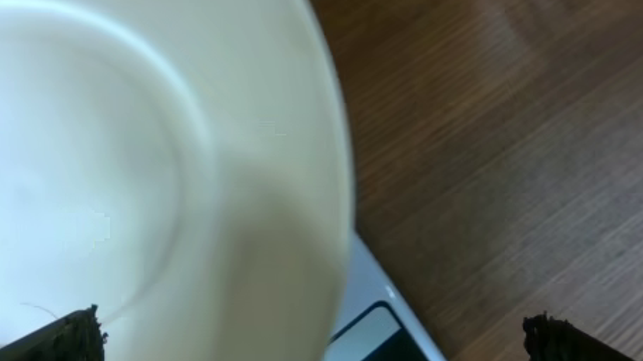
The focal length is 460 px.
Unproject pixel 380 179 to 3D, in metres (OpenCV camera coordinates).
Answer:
(0.025, 0.000, 0.196)

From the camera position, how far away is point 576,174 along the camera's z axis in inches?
8.43

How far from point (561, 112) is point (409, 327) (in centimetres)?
12.4

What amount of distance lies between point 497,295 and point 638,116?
0.372 feet

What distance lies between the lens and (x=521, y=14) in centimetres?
20.8

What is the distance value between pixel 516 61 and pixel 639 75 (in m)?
0.068

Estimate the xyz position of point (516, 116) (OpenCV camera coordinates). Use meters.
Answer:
(0.089, -0.029, 0.208)

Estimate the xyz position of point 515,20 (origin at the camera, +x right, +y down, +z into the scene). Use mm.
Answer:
(89, -73, 208)

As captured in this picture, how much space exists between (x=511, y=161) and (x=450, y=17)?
70 millimetres

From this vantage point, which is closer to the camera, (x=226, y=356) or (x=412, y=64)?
(x=226, y=356)

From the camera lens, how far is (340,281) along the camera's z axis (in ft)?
0.374

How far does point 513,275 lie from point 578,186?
2.09 inches

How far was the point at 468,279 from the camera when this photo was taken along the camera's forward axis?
0.204 meters

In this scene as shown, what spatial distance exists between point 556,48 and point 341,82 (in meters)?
0.105

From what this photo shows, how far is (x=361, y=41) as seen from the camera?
0.194 meters

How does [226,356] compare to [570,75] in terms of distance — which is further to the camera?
[570,75]

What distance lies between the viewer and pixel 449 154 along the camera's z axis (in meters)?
0.202

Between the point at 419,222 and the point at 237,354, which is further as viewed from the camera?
the point at 419,222

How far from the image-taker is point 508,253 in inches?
8.18

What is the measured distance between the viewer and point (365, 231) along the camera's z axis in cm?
19.5

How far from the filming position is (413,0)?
0.652 ft
